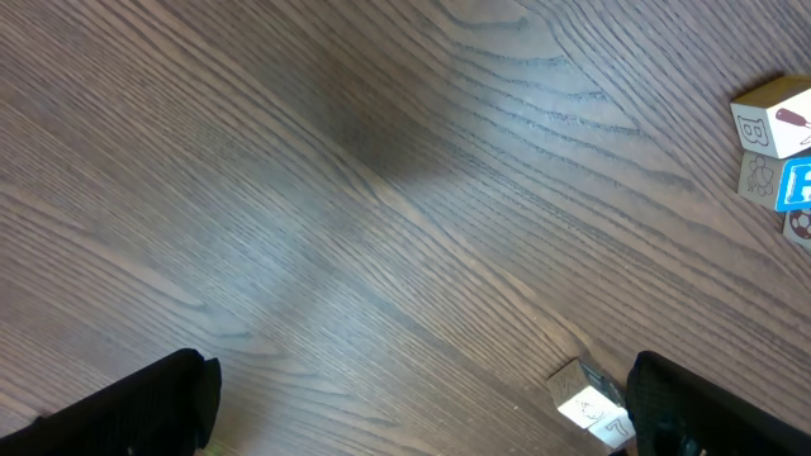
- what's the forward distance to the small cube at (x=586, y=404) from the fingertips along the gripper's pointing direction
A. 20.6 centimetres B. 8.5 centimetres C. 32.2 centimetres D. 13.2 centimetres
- D
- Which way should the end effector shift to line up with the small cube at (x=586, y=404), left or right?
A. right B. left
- A
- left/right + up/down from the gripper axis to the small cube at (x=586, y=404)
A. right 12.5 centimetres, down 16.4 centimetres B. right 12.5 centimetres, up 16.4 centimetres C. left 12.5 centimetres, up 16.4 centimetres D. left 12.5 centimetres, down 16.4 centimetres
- A
